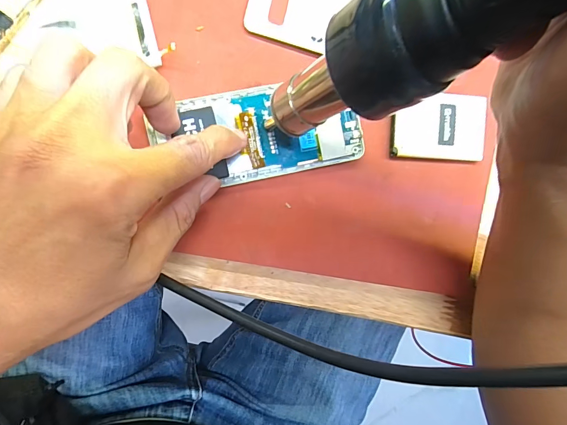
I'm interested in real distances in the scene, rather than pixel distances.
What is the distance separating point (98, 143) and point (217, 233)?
93mm

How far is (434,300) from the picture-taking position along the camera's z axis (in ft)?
0.776

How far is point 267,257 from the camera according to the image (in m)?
0.206

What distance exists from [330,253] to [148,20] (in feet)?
0.549

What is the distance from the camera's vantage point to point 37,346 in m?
0.119

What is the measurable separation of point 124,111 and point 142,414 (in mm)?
309

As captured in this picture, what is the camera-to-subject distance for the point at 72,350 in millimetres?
291

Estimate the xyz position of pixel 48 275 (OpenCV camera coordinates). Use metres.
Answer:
(-0.081, 0.022, 0.109)

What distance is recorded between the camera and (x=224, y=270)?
20.6 centimetres

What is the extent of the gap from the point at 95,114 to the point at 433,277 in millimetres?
216

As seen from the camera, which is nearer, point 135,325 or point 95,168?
point 95,168

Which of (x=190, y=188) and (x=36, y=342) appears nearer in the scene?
(x=36, y=342)

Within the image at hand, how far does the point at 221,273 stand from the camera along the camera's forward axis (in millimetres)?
205

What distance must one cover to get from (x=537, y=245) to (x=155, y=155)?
16.2cm

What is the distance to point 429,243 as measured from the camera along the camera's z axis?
230 mm

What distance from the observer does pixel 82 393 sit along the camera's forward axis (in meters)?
0.299

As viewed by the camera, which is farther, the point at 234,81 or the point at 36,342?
the point at 234,81

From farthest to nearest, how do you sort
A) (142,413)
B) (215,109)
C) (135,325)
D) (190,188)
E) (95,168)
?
(135,325)
(142,413)
(215,109)
(190,188)
(95,168)

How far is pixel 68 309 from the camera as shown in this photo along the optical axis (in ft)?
0.385

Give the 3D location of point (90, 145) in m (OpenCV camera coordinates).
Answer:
(-0.068, -0.024, 0.116)

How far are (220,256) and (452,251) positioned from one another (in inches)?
5.84

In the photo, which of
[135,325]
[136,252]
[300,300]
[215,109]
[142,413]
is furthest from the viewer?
[135,325]

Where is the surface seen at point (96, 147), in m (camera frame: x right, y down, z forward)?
(-0.066, -0.023, 0.116)
